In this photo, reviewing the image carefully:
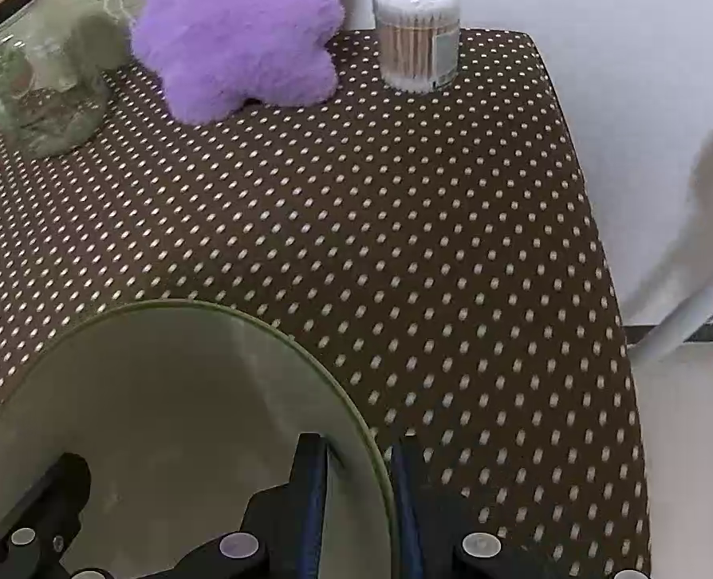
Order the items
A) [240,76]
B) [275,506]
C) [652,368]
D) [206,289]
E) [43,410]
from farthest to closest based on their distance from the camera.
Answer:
[652,368] > [240,76] > [206,289] > [43,410] > [275,506]

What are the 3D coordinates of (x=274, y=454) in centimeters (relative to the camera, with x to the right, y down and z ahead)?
(-2.3, 4.6, 13.1)

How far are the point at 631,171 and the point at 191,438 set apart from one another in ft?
1.798

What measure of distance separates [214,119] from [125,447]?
0.788ft

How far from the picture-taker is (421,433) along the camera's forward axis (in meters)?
0.201

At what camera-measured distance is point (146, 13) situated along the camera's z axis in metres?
0.264

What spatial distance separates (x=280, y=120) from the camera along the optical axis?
0.308 meters

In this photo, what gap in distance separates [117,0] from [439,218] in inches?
13.14

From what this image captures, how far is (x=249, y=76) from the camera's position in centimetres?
27.8

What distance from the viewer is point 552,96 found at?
0.310m

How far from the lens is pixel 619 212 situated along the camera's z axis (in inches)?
22.26

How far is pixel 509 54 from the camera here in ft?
1.087

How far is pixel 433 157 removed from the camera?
0.916ft

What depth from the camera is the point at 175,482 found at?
139 millimetres

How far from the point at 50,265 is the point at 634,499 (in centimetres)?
34.5

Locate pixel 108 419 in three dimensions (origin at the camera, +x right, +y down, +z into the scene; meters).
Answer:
(-0.077, 0.039, 0.135)

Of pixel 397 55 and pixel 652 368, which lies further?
pixel 652 368

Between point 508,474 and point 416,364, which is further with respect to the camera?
point 416,364

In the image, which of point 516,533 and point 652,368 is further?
point 652,368

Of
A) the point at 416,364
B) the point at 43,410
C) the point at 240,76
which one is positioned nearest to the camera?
the point at 43,410

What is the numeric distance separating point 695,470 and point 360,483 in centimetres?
102.3

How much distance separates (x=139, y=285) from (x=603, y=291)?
0.245m

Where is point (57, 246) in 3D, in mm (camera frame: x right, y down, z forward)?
(-192, -31, 275)
